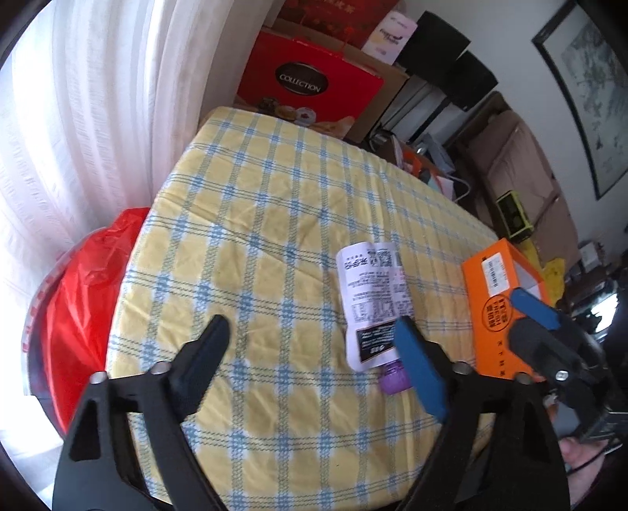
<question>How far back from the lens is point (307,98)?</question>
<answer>466 mm</answer>
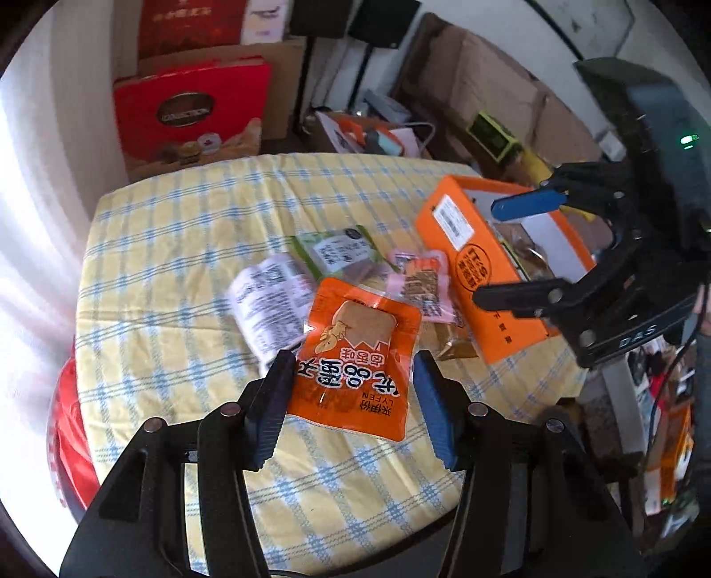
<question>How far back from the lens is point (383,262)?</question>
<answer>254 mm</answer>
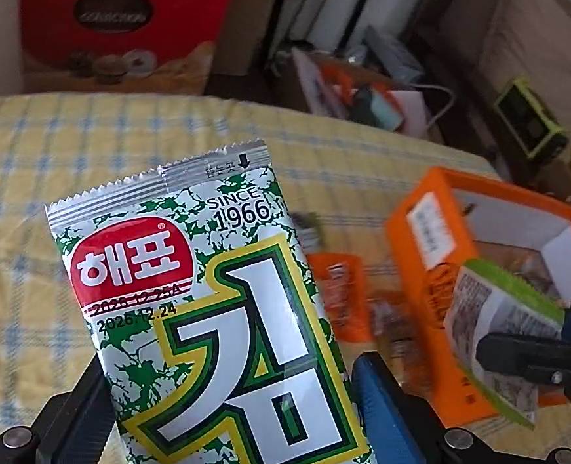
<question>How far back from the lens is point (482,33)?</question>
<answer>874 mm</answer>
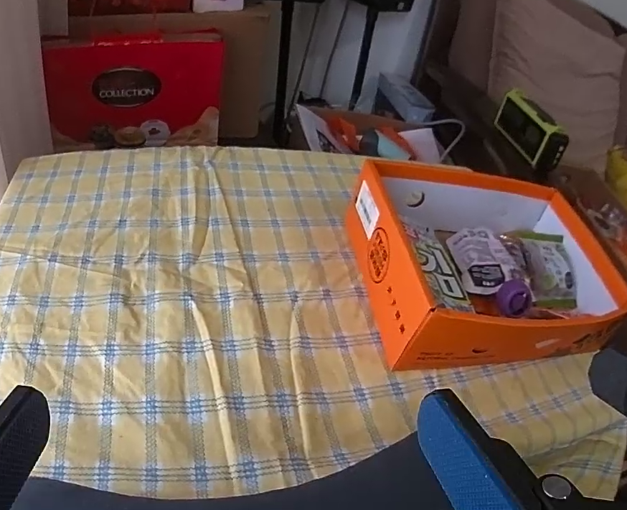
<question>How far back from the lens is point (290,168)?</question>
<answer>500 mm</answer>
